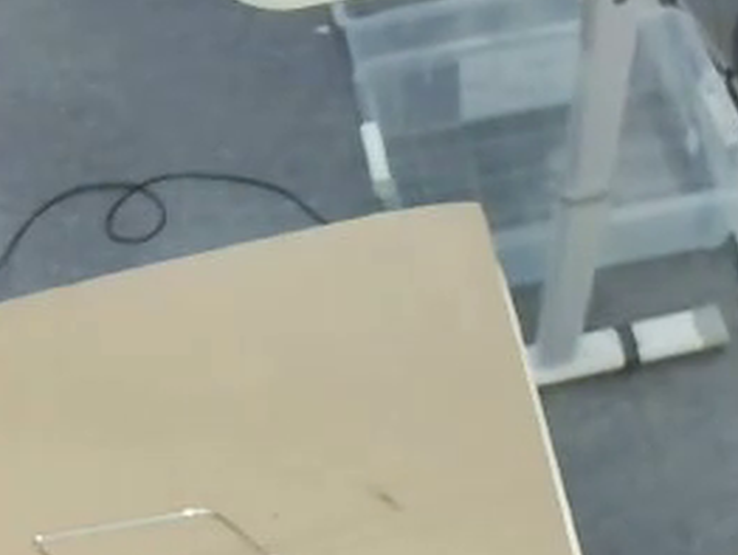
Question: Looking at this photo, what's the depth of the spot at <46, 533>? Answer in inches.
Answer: 17.8in.

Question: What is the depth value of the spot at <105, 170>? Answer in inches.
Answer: 69.1in.

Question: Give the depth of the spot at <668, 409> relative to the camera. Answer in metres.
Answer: 1.422m.

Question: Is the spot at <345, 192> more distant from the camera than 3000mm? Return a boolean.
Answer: False

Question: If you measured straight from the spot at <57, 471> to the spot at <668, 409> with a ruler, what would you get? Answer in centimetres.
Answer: 111.9cm.

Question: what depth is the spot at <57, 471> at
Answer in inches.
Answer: 18.6in.

